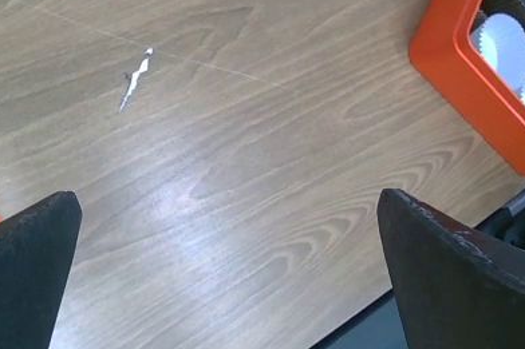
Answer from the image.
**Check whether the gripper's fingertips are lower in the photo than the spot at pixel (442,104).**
yes

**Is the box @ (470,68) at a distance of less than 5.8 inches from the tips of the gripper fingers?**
no

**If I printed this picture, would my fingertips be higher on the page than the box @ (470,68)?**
no

